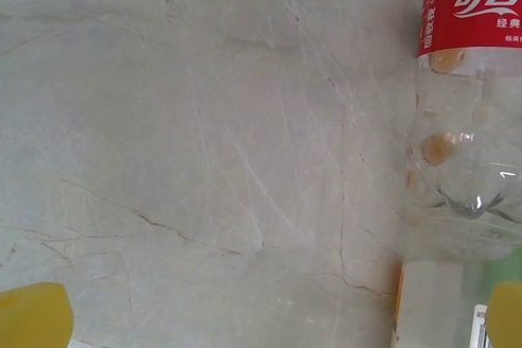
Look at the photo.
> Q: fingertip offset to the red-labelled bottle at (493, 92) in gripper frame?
Move the gripper 8.6 cm right, 2.0 cm up and 8.8 cm forward.
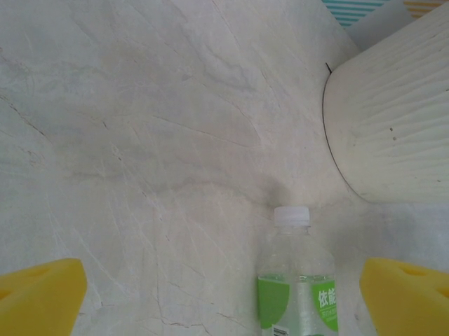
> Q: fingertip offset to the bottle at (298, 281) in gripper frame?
Move the gripper 6.2 cm right, 10.5 cm down and 8.9 cm forward.
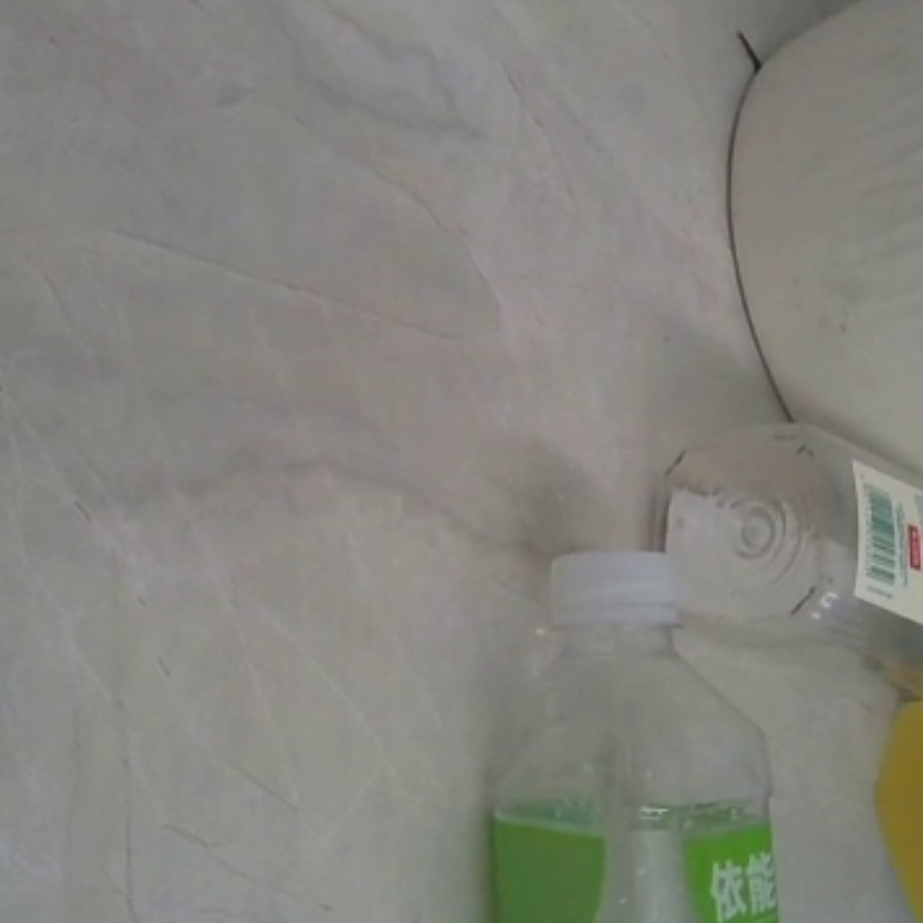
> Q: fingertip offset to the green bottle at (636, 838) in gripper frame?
Move the gripper 6.0 cm right, 11.7 cm down and 8.7 cm forward.
